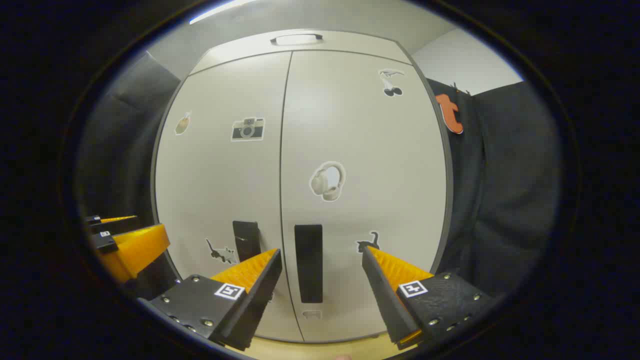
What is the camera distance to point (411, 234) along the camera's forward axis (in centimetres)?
17.2

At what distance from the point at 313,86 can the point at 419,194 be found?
8.05 inches

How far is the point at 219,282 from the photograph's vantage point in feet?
0.206

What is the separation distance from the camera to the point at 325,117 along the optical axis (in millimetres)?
167

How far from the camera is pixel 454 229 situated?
1.964 ft

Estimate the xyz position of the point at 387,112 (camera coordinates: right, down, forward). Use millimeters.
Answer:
(85, -104, 176)

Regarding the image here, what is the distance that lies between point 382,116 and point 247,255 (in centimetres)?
24.1

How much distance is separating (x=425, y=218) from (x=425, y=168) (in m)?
0.073

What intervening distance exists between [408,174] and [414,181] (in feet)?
0.042

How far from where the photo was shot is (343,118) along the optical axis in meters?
0.170

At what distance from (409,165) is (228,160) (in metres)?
0.209

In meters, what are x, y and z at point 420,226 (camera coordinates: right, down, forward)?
(0.128, 0.062, 0.174)

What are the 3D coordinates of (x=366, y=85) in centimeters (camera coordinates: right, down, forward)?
(6.3, -15.7, 18.0)

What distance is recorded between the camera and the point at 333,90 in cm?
17.5

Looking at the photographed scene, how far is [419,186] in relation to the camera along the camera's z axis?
0.175m

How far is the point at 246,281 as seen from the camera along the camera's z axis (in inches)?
2.93

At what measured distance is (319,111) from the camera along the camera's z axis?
0.167 metres

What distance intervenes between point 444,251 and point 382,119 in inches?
36.97
